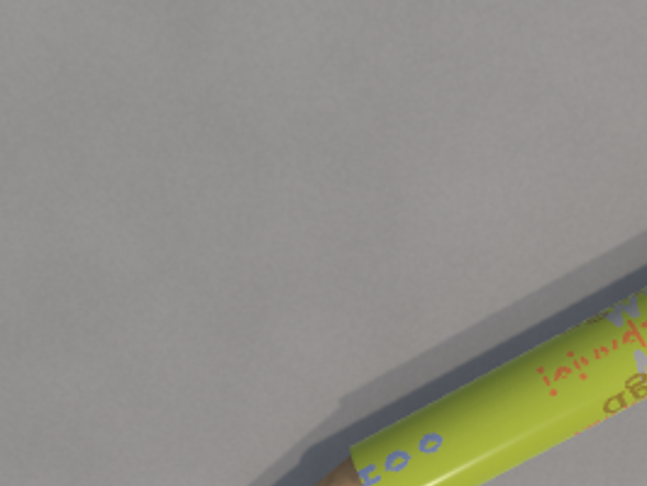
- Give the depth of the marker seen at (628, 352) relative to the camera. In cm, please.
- That's 17.4 cm.
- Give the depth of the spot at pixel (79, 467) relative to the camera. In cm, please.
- That's 18.5 cm.
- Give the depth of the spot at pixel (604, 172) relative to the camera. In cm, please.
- That's 17.8 cm.
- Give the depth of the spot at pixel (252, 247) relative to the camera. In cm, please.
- That's 17.7 cm.
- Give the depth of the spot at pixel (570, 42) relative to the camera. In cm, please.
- That's 17.1 cm.
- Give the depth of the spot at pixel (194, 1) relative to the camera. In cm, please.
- That's 16.5 cm.
